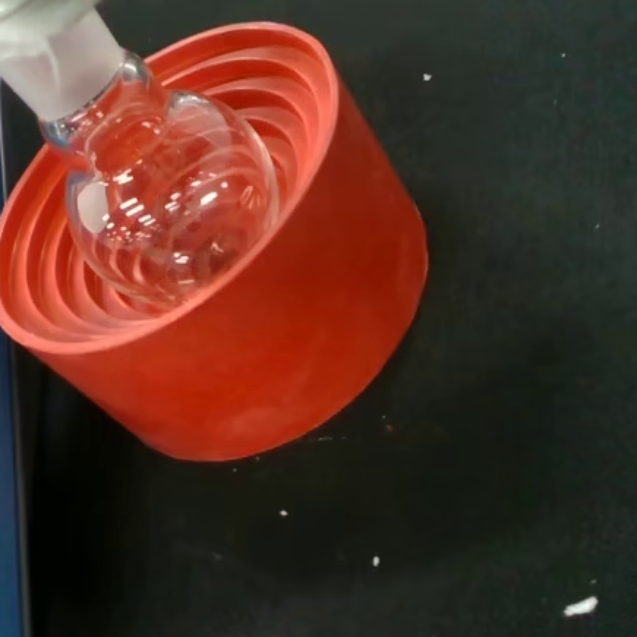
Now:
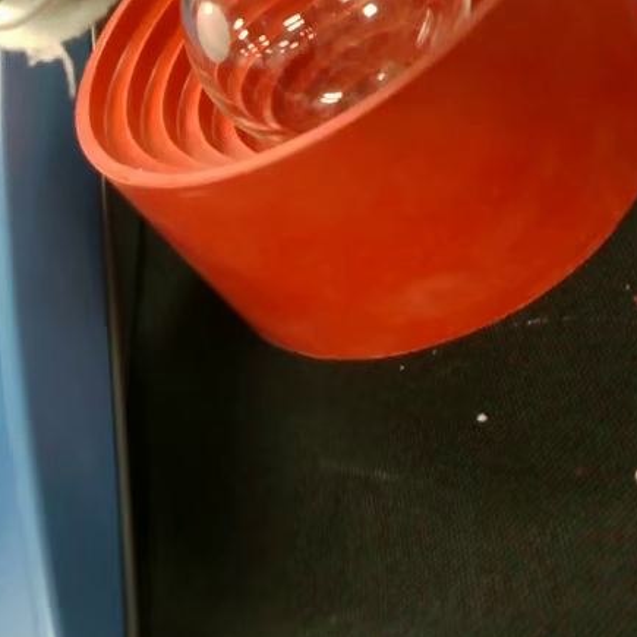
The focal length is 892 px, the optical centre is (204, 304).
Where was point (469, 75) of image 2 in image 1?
[253, 288]
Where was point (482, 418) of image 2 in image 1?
[284, 513]
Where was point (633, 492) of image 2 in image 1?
[370, 574]
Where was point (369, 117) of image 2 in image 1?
[186, 318]
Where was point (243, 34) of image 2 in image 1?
[110, 225]
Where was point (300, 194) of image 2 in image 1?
[144, 362]
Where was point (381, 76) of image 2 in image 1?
[215, 253]
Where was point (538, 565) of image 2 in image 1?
[309, 626]
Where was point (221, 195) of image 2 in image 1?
[89, 360]
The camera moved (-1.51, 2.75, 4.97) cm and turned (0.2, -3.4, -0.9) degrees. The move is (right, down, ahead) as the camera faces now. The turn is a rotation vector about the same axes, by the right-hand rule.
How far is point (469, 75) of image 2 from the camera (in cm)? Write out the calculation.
In image 1: (253, 288)
Lens distortion: small
With the camera's turn undone = (253, 288) rotated by (-0.2, 3.4, 0.9) degrees = (307, 292)
Shift in y = 292 − 75 = 217 px
Pixels from centre = 292 − 304 = -12 px
Depth = (focal length × move down − pixels from centre × move ahead) ÷ shift = (892 × 2.75 − (-12) × 4.97) ÷ 217 = (2453 − (-59.64)) ÷ 217 = 2512.64 ÷ 217 = 11.6 cm
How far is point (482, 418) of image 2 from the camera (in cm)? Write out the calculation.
In image 1: (284, 513)
Lens distortion: small
With the camera's turn undone = (284, 513) rotated by (-0.2, 3.4, 0.9) degrees = (334, 519)
Shift in x = 334 − 482 = -148 px
Pixels from centre = 334 − 204 = 130 px
Depth = (focal length × move right − pixels from centre × move ahead) ÷ shift = (892 × (-1.51) − 130 × 4.97) ÷ (-148) = (-1346.92 − 646.1) ÷ (-148) = -1993.02 ÷ (-148) = 13.5 cm
